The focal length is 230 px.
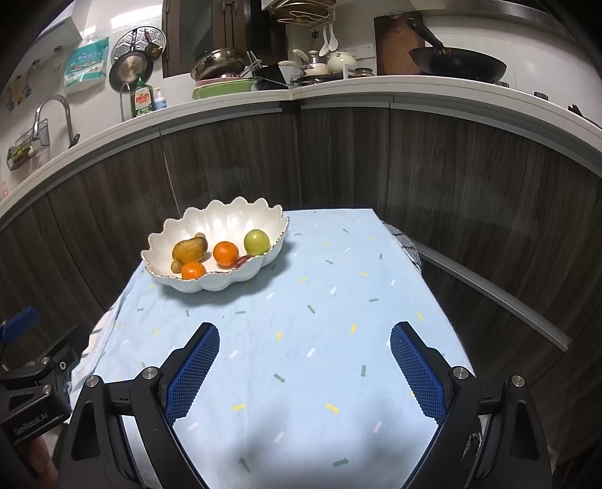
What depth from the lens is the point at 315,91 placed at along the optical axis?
53.1 centimetres

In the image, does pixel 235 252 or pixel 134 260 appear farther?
pixel 134 260

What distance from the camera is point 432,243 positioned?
0.476 m

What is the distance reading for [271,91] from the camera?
1.883ft

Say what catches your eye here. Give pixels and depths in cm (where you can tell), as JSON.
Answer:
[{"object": "light blue cloth", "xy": [301, 339], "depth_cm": 28.0}, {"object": "green apple", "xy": [257, 242], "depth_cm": 40.3}, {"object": "small dark red fruit", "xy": [242, 260]}, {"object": "white scalloped bowl", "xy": [211, 284], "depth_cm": 30.7}, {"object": "brown potato", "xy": [190, 250], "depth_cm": 39.3}]

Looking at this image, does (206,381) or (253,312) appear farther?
(253,312)

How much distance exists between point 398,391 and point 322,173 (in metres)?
0.652

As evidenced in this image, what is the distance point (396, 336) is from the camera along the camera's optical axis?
0.332ft

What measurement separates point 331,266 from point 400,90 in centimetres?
38.9

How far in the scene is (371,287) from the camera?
0.340 metres

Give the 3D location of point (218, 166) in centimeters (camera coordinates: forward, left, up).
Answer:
(62.7, 25.6, 28.1)

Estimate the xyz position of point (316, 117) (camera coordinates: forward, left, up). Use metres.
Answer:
(0.605, -0.041, 0.431)

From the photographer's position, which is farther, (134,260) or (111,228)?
(134,260)

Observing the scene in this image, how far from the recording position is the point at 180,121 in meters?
0.489

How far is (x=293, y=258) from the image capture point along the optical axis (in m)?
0.423

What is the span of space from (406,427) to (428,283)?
1.426 ft

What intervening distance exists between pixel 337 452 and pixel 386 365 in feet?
0.373

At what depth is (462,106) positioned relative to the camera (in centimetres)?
27.6
